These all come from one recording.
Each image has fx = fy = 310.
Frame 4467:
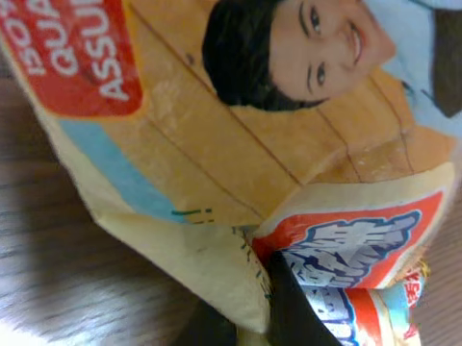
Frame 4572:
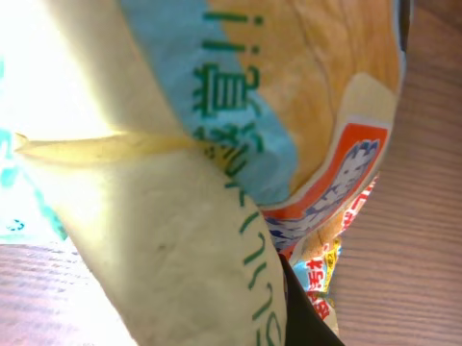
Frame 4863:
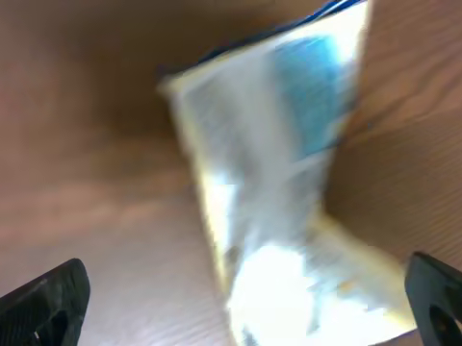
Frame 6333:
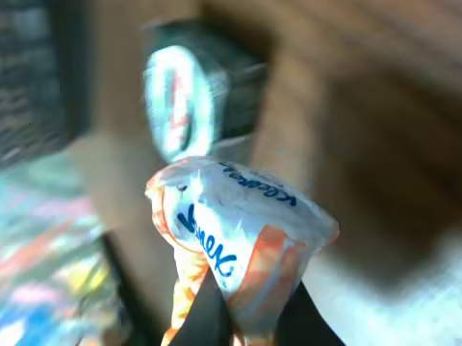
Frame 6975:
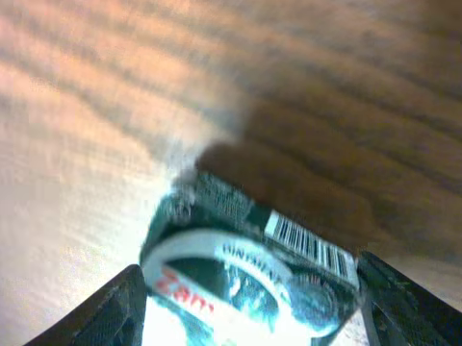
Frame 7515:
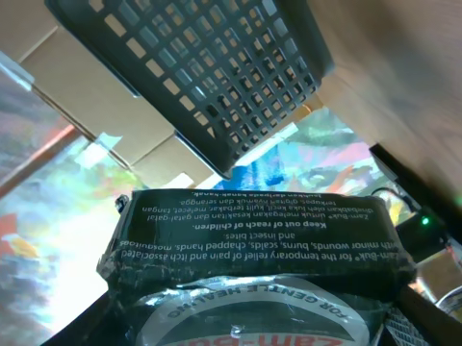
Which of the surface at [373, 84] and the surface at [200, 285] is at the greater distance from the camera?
the surface at [373, 84]
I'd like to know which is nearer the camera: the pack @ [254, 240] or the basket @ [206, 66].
the pack
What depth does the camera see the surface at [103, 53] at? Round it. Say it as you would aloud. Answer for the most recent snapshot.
sixteen inches
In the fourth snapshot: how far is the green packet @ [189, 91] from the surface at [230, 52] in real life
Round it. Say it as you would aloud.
one inch
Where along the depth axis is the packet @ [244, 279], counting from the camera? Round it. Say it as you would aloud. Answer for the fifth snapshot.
three inches
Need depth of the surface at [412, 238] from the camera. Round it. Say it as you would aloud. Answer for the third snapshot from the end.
three inches
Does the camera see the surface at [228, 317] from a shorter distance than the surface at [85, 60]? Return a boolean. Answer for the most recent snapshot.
true
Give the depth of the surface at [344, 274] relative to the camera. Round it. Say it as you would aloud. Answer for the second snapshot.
six inches
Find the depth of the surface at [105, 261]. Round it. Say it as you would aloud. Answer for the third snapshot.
eight inches
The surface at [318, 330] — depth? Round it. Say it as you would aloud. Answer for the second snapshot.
two inches
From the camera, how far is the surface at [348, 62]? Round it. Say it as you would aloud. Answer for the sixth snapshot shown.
eighteen inches
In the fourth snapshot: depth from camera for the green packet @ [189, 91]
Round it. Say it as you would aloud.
five inches
